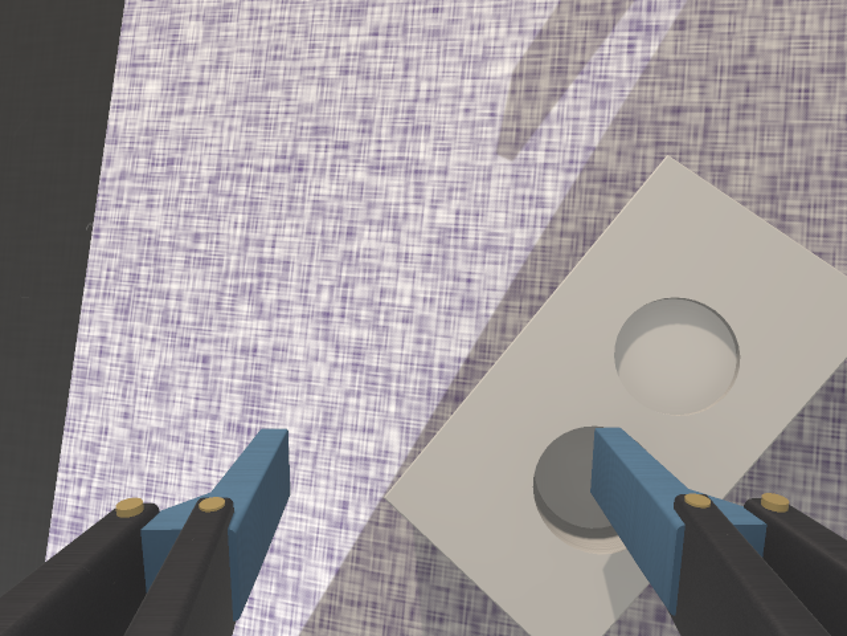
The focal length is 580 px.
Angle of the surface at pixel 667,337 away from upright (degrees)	90°
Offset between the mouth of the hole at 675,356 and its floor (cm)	0.3 cm
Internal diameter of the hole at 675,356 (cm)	3.4 cm
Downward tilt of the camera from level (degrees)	77°
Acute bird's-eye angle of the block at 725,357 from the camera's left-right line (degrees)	50°
